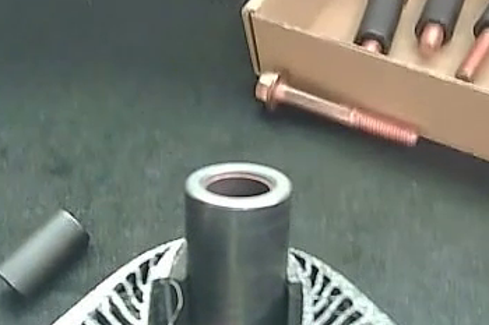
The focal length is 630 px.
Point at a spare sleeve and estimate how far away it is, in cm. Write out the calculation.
Position in the image: (41, 253)
Edges: (11, 286), (79, 224)
Apparent size = sqrt((79 - 11)^2 + (286 - 224)^2) = 92 px
Physical size: about 3.7 cm
Depth = focal length * physical size / apparent size = 630 * 3.7 / 92 = 25.3 cm
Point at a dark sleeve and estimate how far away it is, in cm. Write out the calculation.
Position in the image: (238, 265)
Edges: (186, 270), (287, 270)
Apparent size = 287 - 186 = 101 px
Physical size: about 1.8 cm
Depth = focal length * physical size / apparent size = 630 * 1.8 / 101 = 11.2 cm
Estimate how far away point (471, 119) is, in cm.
26.0
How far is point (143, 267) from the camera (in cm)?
11.9
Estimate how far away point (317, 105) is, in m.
0.30
